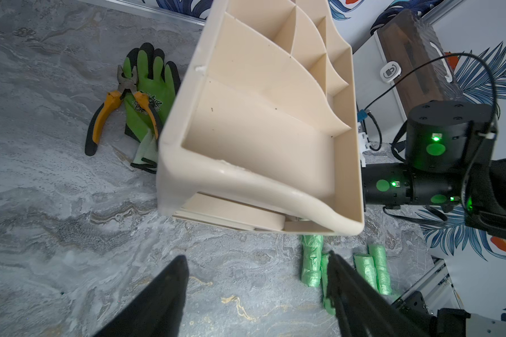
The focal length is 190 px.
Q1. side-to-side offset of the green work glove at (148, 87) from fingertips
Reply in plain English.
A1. To be in line with the green work glove at (148, 87), the fingertips should slide 20.3 centimeters left.

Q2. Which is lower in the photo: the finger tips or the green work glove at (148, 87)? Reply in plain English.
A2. In the photo, the finger tips appear lower than the green work glove at (148, 87).

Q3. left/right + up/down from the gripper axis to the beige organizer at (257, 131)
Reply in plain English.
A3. Relative to where the gripper currently aims, the beige organizer at (257, 131) lies 0.2 centimeters left and 3.6 centimeters up.

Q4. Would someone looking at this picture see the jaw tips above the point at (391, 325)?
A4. Yes.

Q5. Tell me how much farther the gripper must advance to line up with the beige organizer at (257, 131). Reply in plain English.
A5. Counting only the direction the gripper points, the beige organizer at (257, 131) is ahead of the jaw tips by 9.0 centimeters.

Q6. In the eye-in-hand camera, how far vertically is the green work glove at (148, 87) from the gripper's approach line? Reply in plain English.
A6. The up/down move of the end effector in its own frame that lines it up with the green work glove at (148, 87) is 4.2 centimeters up.

